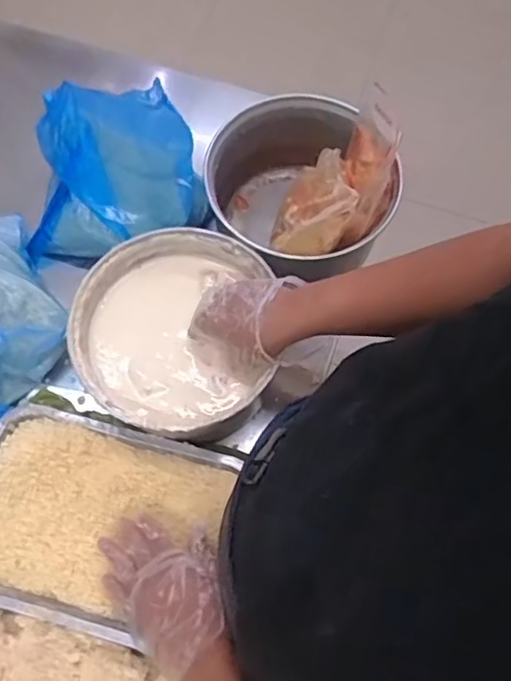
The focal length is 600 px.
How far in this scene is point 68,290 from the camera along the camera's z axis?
816 millimetres

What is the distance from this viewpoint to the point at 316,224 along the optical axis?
0.69 metres

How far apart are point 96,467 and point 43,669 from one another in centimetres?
20.5

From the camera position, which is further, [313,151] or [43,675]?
[313,151]

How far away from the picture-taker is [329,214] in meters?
0.69

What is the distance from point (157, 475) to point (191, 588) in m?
0.15

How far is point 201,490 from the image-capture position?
26.43 inches

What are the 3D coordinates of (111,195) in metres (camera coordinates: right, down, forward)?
(-0.173, -0.174, 0.739)

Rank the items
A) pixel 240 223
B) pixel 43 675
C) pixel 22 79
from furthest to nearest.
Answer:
pixel 22 79 → pixel 240 223 → pixel 43 675

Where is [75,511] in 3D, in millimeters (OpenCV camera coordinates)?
(-200, 190, 670)

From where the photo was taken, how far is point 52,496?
2.205 feet

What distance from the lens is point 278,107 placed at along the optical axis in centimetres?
76.9

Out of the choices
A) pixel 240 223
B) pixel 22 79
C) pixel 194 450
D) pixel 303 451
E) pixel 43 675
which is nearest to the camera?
pixel 303 451

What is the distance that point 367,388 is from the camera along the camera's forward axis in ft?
1.56

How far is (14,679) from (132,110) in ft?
1.95

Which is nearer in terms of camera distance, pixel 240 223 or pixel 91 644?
pixel 91 644

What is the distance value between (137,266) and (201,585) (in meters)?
0.36

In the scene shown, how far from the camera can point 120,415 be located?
2.044ft

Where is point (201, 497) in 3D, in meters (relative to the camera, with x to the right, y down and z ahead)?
(-0.060, 0.176, 0.670)

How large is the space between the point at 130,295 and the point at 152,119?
0.20 meters

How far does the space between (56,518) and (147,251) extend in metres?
0.32

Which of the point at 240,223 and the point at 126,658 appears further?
the point at 240,223

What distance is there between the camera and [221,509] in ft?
2.18
